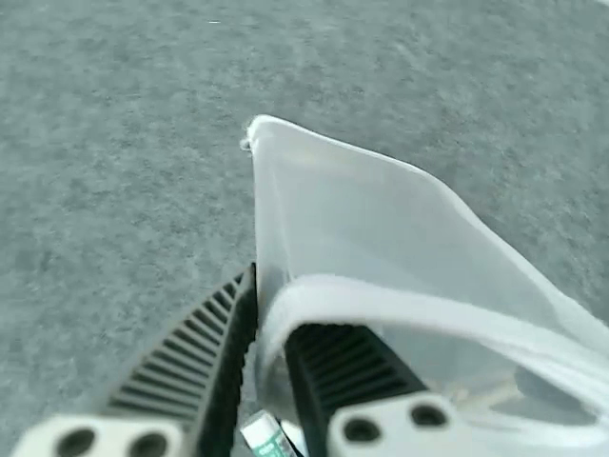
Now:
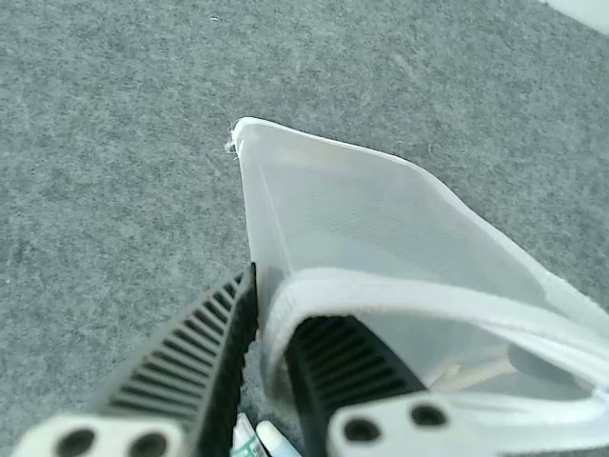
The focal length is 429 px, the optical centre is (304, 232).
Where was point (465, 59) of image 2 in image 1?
[468, 42]
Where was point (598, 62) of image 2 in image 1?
[605, 35]
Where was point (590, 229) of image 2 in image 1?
out of view
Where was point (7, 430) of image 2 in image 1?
hidden
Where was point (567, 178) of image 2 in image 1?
[579, 156]
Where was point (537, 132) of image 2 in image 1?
[545, 111]
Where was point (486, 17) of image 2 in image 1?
out of view
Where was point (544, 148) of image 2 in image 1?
[554, 126]
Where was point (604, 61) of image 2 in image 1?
out of view
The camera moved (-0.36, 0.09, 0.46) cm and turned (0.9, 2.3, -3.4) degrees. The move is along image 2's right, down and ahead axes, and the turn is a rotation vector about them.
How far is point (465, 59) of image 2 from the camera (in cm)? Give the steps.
Same point in image 1: (468, 42)
Lens distortion: small
Without the rotation = (468, 42) rotated by (-0.9, -2.3, 3.4) degrees = (458, 62)
Shift in x = 458 - 465 = -7 px, too small to triangulate
Depth ~ 30.9 cm
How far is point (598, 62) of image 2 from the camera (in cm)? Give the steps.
Same point in image 1: (605, 35)
Lens distortion: small
Without the rotation = (605, 35) rotated by (-0.9, -2.3, 3.4) degrees = (589, 65)
Shift in x = 589 - 598 = -9 px, too small to triangulate
Depth ~ 32.7 cm
